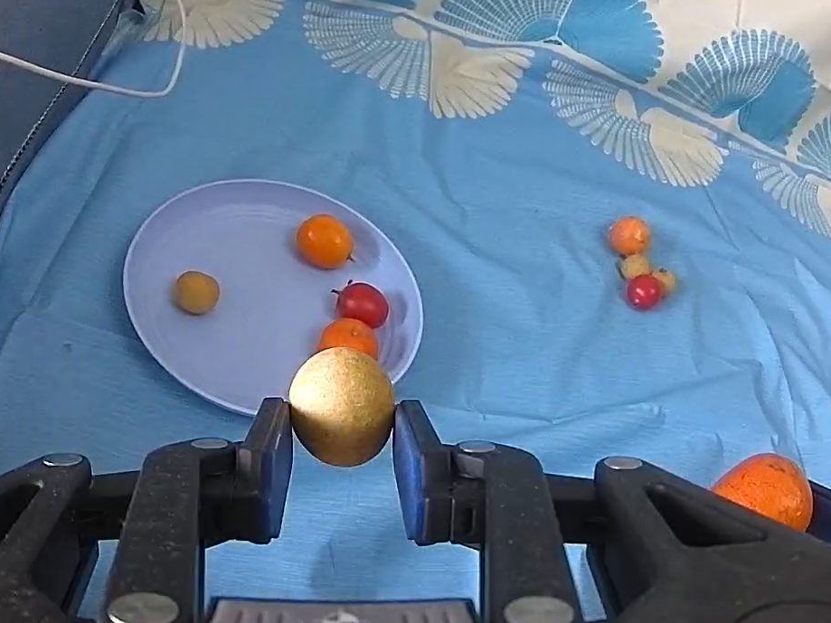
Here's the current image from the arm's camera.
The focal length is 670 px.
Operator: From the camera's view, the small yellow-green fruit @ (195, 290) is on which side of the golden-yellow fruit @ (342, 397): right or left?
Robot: Left
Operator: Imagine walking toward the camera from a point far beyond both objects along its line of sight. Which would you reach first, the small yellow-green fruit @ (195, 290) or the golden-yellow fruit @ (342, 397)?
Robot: The small yellow-green fruit
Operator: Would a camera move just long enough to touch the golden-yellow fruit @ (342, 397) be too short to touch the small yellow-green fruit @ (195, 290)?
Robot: Yes
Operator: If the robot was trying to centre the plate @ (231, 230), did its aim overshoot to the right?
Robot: Yes
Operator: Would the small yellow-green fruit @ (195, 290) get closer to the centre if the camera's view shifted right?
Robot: No
